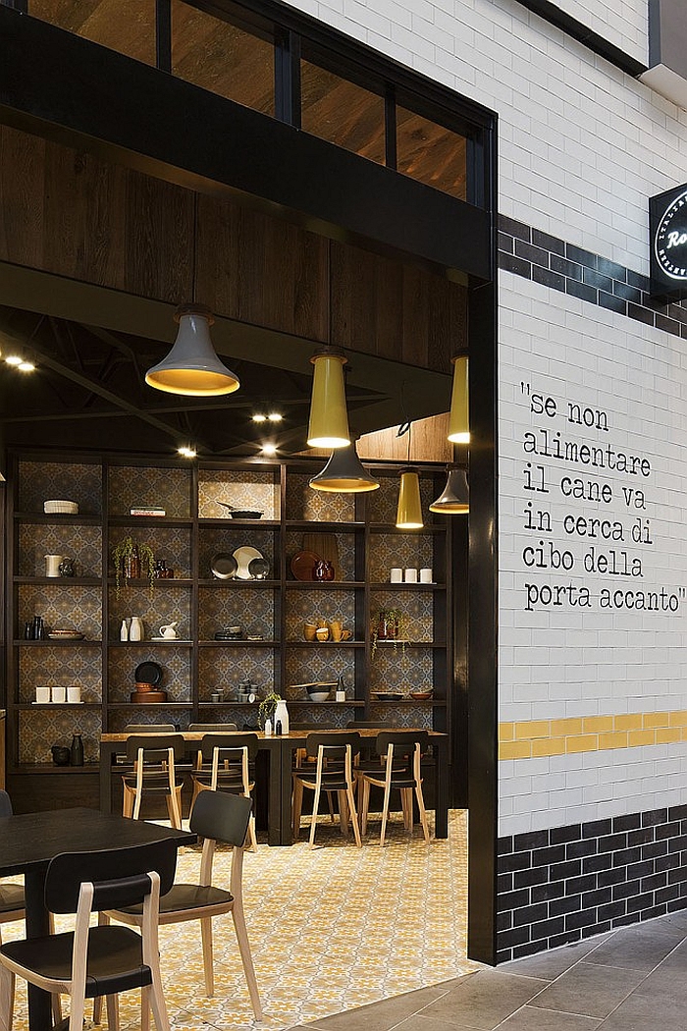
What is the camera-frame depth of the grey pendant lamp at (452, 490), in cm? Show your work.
Edges: (451, 466), (451, 516)
Actual size across the view ~ 36.5 cm
Size in pixels = 516 - 466 = 50 px
Focal length ~ 1100 px
Distance from the camera = focal length * actual size / size in pixels = 1100 * 36.5 / 50 = 803.0 cm
